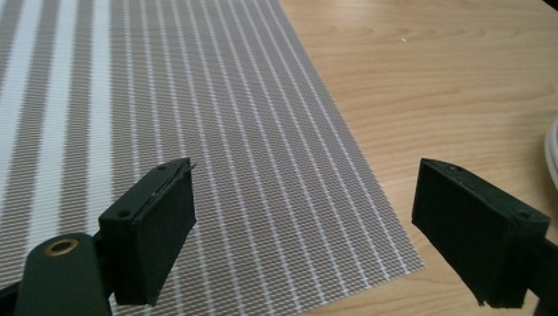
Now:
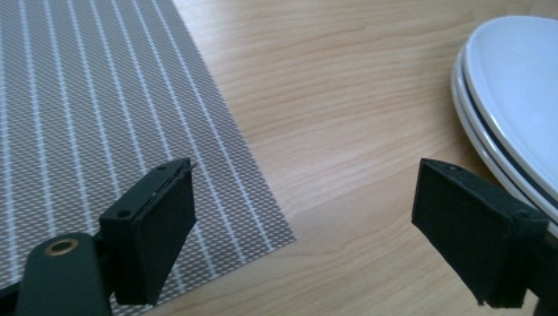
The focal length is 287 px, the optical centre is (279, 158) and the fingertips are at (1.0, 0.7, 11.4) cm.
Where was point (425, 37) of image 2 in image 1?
[512, 105]
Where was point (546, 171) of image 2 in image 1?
out of view
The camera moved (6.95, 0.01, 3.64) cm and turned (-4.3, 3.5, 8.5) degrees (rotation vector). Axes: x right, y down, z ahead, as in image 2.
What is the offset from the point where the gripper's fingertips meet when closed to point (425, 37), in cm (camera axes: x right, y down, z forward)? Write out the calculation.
In image 1: (512, 105)
Lens distortion: small
Corrected for the turn = (512, 105) rotated by (4.3, -3.5, -8.5) degrees = (477, 53)
Shift in x = 477 − 425 = 52 px
Pixels from centre = 477 − 279 = 198 px
Depth = (focal length × move right − pixels from centre × move ahead) ÷ shift = (287 × 6.95 − 198 × 3.64) ÷ 52 = (1994.65 − 720.72) ÷ 52 = 1273.93 ÷ 52 = 24.5 cm
Right of the camera ≈ 12.7 cm
Down from the camera ≈ -10.4 cm
From the fingertips = (right, down, depth) − fingertips = (12.7, -10.4, 24.5) − (1.0, 0.7, 11.4) = (11.7, -11.1, 13.1) cm
Between the fingers? no
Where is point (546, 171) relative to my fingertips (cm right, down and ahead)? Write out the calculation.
In image 1: out of view, so can't triangulate
Depth by eye ≈ 13.2 cm
Right of the camera ≈ 12.5 cm
Down from the camera ≈ 0.6 cm
From the fingertips = (right, down, depth) − fingertips = (12.5, 0.6, 13.2) − (1.0, 0.7, 11.4) = (11.5, -0.1, 1.8) cm
Between the fingers? no
